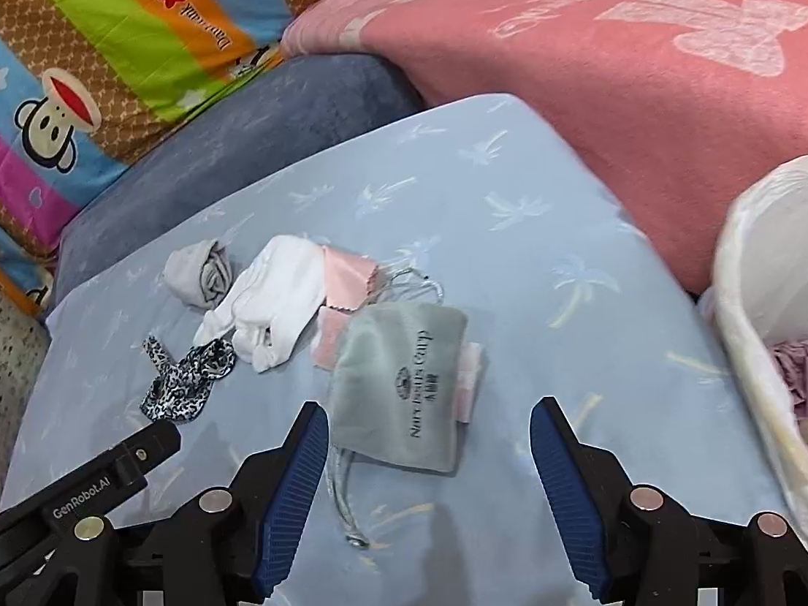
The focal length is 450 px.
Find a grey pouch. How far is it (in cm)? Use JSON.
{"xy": [391, 393], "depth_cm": 20.7}
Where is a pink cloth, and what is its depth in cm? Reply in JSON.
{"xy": [687, 70], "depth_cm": 28.9}
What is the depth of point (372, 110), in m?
0.715
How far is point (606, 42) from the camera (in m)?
0.347
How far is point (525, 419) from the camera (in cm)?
20.6
